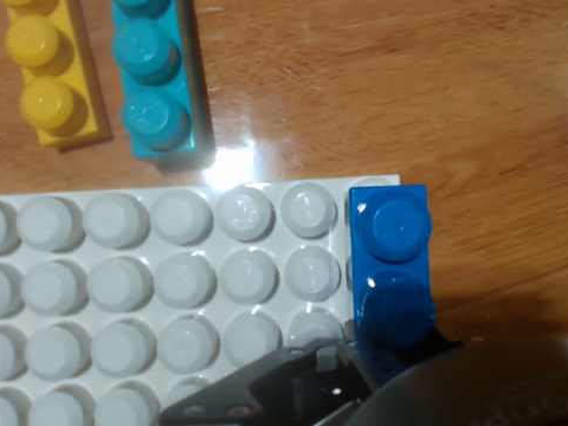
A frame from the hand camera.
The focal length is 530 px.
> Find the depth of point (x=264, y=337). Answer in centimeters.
26.0 cm.
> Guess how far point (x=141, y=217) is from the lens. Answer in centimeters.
26.6 cm.
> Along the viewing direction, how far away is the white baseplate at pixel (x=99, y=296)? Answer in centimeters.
26.6 cm.
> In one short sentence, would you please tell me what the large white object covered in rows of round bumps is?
It is a baseplate for toy building bricks.
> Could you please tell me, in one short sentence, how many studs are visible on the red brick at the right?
The brick at the right is actually blue, and two of its studs are visible.
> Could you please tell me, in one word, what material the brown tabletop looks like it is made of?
Wood
